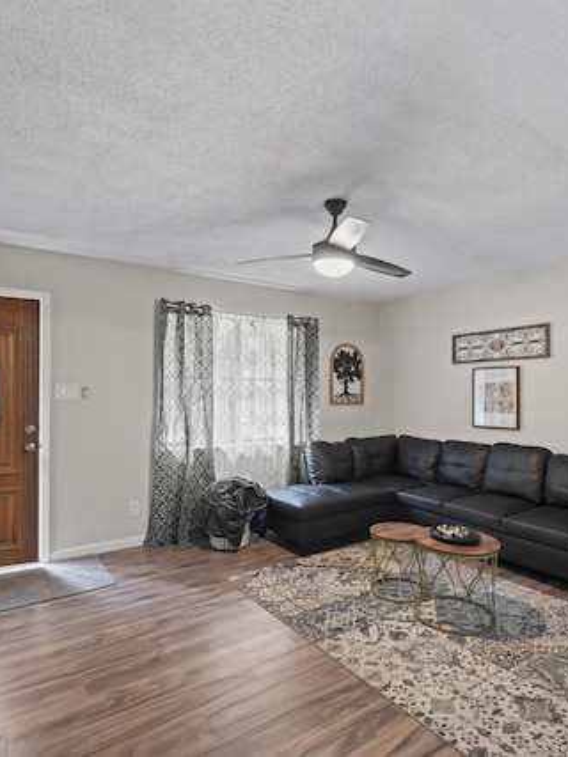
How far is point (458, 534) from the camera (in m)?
2.920
